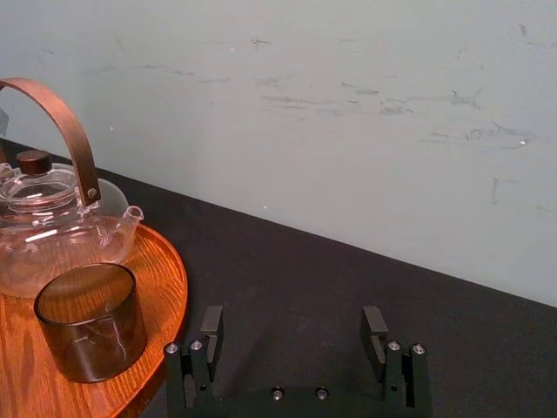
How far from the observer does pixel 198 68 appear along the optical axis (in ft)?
1.420

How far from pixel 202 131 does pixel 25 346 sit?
0.310 meters

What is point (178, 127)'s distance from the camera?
19.12 inches

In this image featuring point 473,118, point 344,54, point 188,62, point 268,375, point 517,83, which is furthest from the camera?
point 188,62

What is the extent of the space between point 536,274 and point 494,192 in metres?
0.102

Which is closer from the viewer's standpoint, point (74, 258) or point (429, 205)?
point (74, 258)

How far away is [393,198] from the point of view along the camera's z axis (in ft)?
1.280

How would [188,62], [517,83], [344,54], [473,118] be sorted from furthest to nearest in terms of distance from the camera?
[188,62]
[344,54]
[473,118]
[517,83]

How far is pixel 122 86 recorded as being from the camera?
1.656 ft

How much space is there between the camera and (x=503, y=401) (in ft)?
0.826

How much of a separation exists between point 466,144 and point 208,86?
308 mm

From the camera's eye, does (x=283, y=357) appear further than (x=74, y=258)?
No

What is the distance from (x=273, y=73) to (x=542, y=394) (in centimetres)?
38.7

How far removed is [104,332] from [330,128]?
296 millimetres

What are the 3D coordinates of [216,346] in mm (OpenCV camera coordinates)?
(-30, 61, 158)

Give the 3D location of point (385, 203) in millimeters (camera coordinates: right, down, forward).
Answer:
(121, -13, 397)

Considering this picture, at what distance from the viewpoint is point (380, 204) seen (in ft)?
1.312

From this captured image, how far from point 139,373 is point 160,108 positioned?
1.189ft

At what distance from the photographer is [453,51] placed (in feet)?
1.021

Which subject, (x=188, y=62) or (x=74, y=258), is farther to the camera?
(x=188, y=62)

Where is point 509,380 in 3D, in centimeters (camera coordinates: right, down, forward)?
(18.0, 13.1, 26.7)

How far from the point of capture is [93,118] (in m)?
0.563

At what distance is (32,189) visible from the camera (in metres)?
0.304
